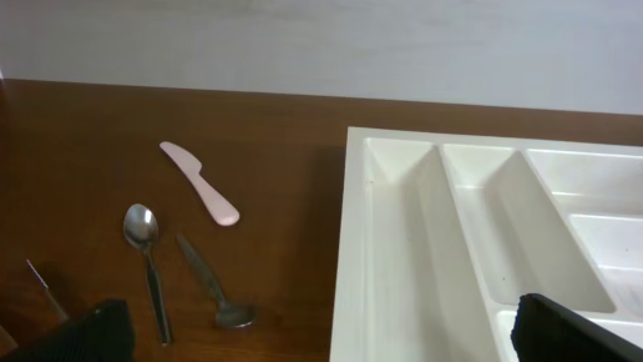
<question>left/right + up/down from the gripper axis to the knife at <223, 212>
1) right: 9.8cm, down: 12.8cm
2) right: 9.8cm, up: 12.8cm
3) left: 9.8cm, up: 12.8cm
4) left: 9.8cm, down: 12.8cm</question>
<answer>4</answer>
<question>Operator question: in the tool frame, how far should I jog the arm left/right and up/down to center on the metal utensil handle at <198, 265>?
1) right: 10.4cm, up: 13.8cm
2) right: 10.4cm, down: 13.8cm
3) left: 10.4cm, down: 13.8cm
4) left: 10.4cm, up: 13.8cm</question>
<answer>3</answer>
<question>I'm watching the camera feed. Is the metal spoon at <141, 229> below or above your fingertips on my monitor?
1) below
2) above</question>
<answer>2</answer>
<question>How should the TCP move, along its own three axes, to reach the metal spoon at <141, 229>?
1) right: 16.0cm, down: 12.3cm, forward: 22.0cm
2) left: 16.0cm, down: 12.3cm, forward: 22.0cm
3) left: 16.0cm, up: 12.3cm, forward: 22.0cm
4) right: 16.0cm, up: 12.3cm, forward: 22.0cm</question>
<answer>2</answer>
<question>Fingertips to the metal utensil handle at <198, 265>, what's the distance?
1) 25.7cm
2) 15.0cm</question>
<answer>1</answer>
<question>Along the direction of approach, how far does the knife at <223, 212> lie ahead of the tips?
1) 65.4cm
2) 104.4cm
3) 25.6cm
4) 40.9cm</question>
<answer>3</answer>
